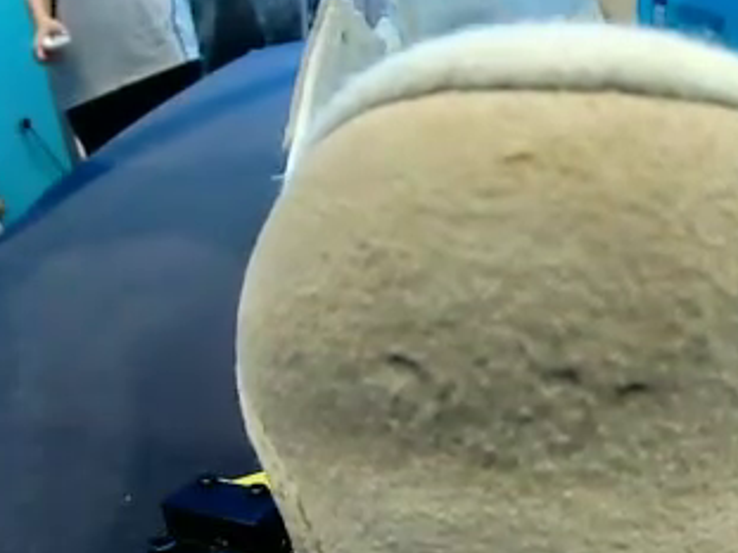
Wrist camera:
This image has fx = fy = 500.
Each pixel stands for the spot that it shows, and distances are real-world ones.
(1) Could you work out the distance between pixel (157, 319) and pixel (221, 340)? A rough figure will do.
Solution: Approx. 5 cm
(2) how much further is pixel (202, 243) than pixel (641, 414) from the cam
A rough figure will do.
Solution: Approx. 23 cm
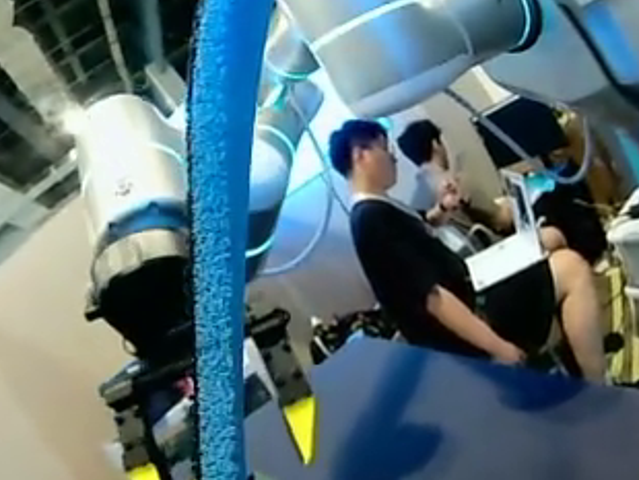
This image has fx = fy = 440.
(3) Could you work out the distance between pixel (219, 458) and pixel (510, 13)? A rough figure will do.
Solution: Approx. 54 cm
(4) how much further is pixel (419, 85) than pixel (205, 87) from the cam
A rough figure will do.
Solution: Approx. 33 cm
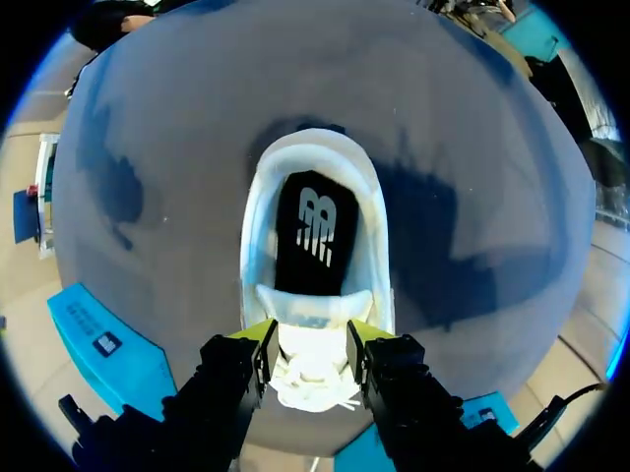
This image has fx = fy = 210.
(5) Could you work out the distance between pixel (396, 288) and pixel (361, 278)? A rough figure will do.
Solution: Approx. 10 cm
(6) how much further is pixel (219, 186) than pixel (361, 278) from the cam
A rough figure will do.
Solution: Approx. 6 cm
